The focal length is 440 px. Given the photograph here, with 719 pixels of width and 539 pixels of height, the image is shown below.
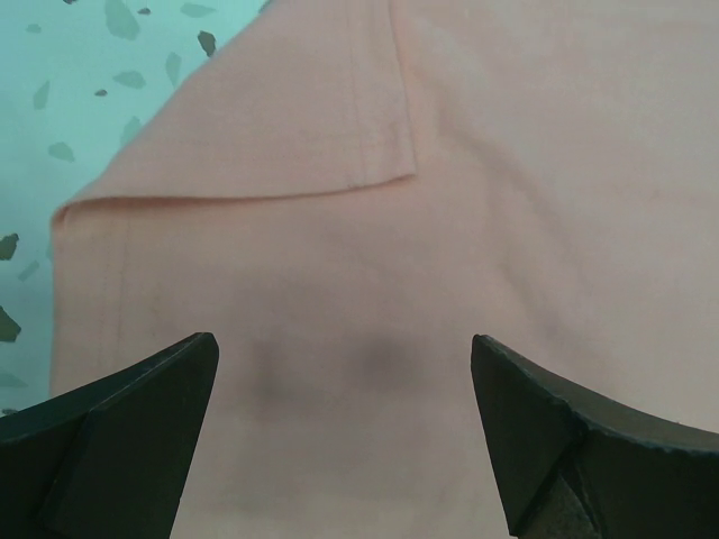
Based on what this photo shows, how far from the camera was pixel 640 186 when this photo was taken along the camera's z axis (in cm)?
21.0

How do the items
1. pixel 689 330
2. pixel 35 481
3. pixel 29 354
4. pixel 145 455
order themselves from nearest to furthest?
pixel 35 481 < pixel 145 455 < pixel 29 354 < pixel 689 330

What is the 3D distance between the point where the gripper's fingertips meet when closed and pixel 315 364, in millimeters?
54

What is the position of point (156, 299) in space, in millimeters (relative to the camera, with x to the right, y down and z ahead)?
(-93, 12, 192)

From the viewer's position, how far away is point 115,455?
0.285 feet

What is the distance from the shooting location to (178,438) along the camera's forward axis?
117mm

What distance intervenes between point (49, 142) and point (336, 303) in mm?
145

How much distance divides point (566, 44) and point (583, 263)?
10.6cm

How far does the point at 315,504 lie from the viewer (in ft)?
0.64

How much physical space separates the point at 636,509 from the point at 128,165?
196 millimetres

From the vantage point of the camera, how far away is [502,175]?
20.5cm

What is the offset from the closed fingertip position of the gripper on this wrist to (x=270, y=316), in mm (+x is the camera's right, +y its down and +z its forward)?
(-35, -5, 48)

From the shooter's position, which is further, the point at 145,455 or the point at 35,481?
the point at 145,455

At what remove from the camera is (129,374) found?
0.10 m

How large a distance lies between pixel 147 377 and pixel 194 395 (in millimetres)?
30

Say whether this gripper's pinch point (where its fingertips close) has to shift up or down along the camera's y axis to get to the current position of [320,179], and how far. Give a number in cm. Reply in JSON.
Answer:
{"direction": "up", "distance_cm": 6.7}

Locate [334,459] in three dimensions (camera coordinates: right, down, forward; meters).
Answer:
(-0.015, 0.084, 0.196)

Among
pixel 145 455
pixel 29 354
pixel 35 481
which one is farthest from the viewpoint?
pixel 29 354

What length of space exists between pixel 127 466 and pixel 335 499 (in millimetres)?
126

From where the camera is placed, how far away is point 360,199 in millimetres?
200

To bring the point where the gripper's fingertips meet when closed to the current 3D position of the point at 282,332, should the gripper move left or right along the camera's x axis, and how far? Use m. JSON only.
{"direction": "left", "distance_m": 0.029}

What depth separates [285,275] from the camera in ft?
0.65

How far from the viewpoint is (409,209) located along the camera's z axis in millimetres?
201

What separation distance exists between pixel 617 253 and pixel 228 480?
209 millimetres

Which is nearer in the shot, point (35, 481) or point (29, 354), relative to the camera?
point (35, 481)

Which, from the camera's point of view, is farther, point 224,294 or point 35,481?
point 224,294

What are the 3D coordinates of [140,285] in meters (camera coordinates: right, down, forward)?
(-0.100, 0.006, 0.192)
